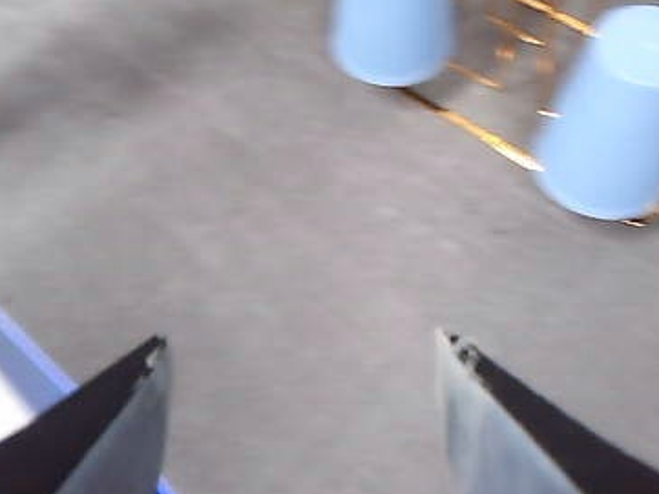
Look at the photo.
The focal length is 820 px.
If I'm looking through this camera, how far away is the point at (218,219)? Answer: 562 millimetres
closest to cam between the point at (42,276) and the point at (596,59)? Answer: the point at (596,59)
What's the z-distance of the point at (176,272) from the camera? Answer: 545 millimetres
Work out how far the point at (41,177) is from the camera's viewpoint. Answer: 587 millimetres
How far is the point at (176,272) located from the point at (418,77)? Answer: 209 millimetres
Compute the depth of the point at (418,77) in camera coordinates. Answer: 549 millimetres
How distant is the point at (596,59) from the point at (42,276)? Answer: 372 millimetres
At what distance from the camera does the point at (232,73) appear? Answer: 620 millimetres
